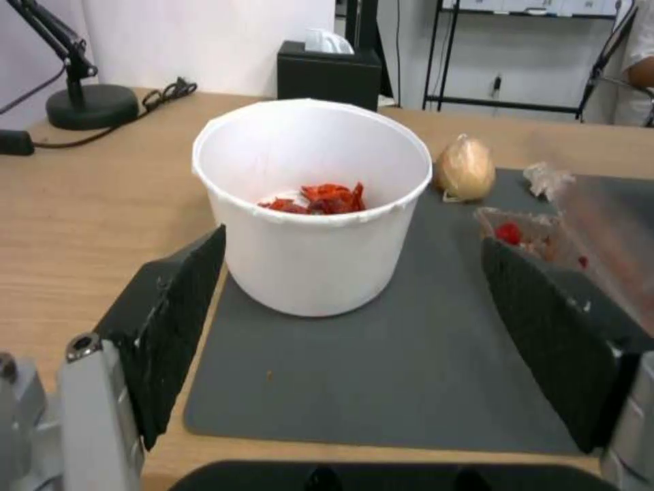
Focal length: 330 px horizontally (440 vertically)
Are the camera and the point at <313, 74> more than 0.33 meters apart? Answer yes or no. Yes
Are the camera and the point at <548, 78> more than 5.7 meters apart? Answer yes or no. No
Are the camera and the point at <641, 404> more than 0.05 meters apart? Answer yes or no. Yes
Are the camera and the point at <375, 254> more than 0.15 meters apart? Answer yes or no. Yes
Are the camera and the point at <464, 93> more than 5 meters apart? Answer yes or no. No
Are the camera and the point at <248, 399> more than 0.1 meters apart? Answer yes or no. Yes
